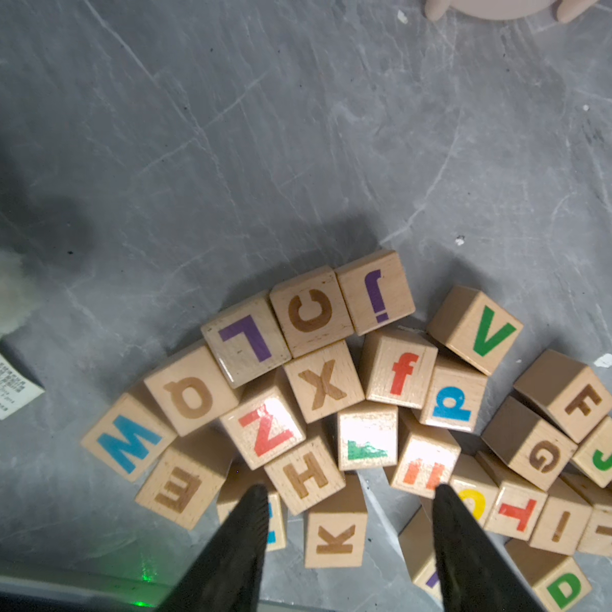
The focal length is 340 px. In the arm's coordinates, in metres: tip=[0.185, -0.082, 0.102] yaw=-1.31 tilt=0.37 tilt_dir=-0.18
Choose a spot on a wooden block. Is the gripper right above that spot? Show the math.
Wooden block: at (479, 330)
Going straight down, the gripper lands at: (333, 406)
Offset right in the picture ~ 0.069 m
Offset up in the picture ~ 0.032 m
Picture right, in the arm's axes = (cos(yaw), sin(yaw)) = (cos(-1.31), sin(-1.31)) = (0.258, -0.966)
Picture up, in the arm's axes = (-sin(yaw), cos(yaw)) = (0.966, 0.258)
Move = offset right * picture right + offset up * picture up = 0.069 * (0.258, -0.966) + 0.032 * (0.966, 0.258) = (0.049, -0.058) m
New position = tip + move = (0.185, -0.082) + (0.049, -0.058) = (0.234, -0.140) m
Distance to move = sqrt(0.049**2 + (-0.058)**2) = 0.076 m
Lined up (within 0.02 m)? 0.076 >= 0.02, so no
